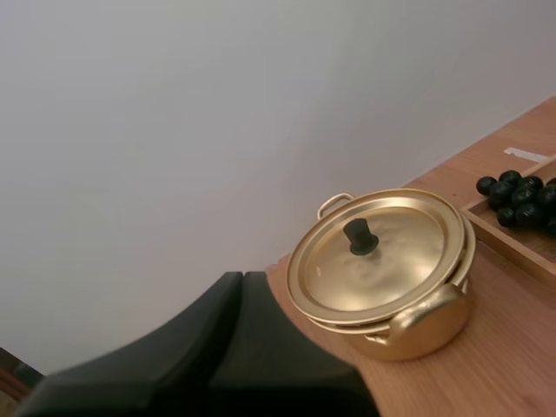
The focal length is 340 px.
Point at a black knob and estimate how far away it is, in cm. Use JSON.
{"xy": [363, 241], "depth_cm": 30.2}
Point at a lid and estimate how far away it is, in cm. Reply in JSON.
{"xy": [375, 255], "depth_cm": 29.6}
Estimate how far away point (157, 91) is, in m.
0.417
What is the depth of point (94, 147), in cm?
43.1
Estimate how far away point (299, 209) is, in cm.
51.1
